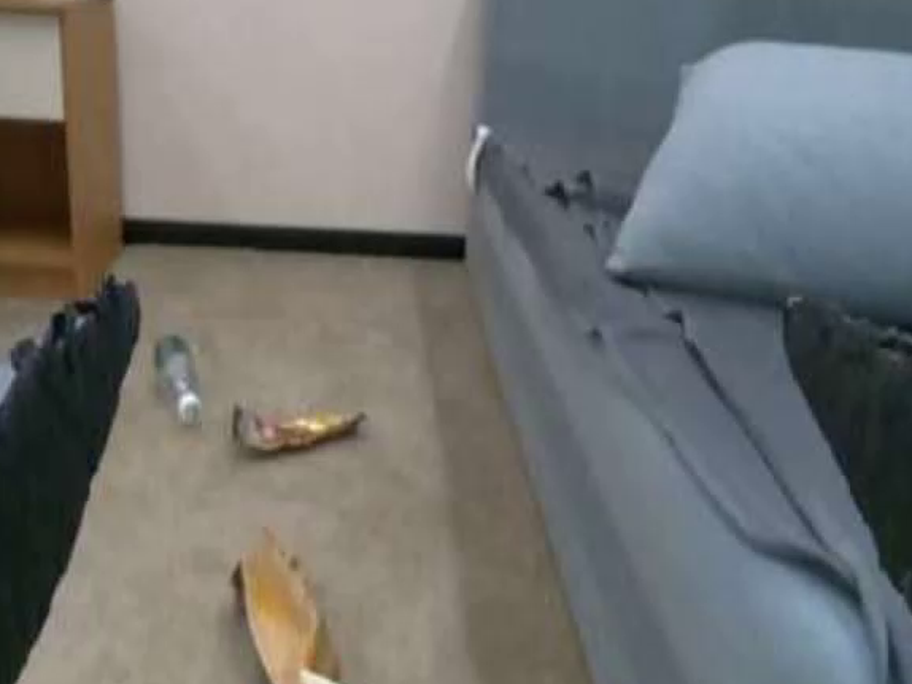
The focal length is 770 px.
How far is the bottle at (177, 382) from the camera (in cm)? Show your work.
Actual size ≈ 13.8 cm
Opposite edges: (169, 336), (185, 426)
Apparent size = √((185 − 169)² + (426 − 336)²) = 91 px
Depth = focal length × actual size / apparent size = 770 × 13.8 / 91 = 116.8 cm
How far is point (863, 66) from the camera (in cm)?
85.6
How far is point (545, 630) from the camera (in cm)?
89.5
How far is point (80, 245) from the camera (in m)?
1.544
